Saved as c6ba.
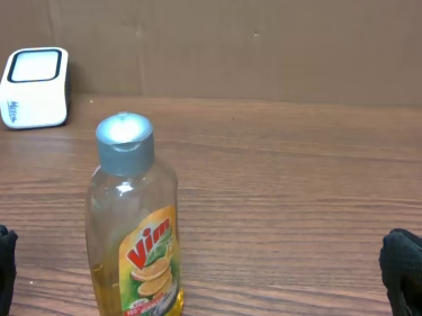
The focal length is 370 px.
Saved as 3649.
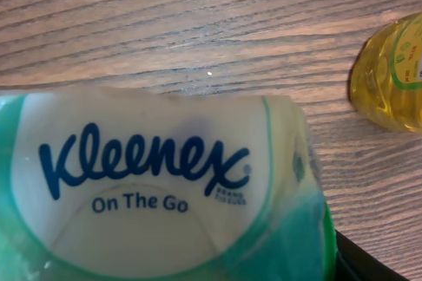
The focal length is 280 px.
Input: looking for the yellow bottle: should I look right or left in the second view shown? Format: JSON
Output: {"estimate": "right"}
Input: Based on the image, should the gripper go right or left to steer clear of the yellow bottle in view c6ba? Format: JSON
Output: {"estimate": "right"}
